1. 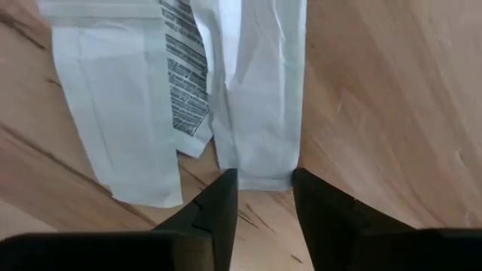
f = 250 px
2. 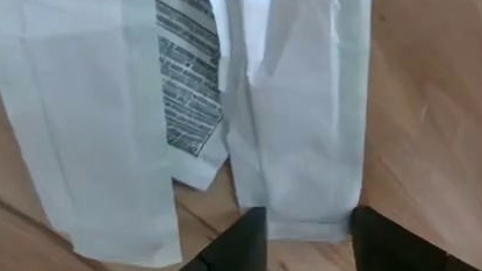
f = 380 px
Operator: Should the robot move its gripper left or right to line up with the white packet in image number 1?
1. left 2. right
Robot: 1.
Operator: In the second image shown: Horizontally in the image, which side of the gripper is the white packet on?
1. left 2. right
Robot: 1.
